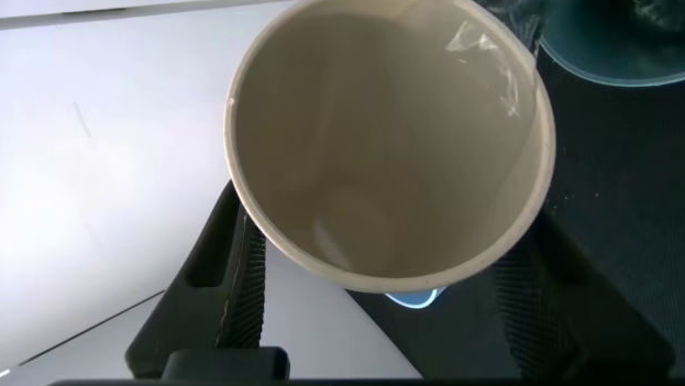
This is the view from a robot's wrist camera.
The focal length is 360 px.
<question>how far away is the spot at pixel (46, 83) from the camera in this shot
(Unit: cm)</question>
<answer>That's 28.8 centimetres.</answer>
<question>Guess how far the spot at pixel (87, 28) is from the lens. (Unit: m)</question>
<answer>The spot at pixel (87, 28) sits about 0.281 metres away.</answer>
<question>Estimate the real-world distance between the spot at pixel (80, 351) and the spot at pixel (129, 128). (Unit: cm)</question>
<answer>About 35.5 centimetres.</answer>
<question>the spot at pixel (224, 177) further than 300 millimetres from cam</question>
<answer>Yes</answer>
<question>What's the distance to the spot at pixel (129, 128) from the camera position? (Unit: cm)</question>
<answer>It's about 35.5 centimetres away.</answer>
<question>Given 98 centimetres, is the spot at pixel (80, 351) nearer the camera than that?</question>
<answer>Yes</answer>
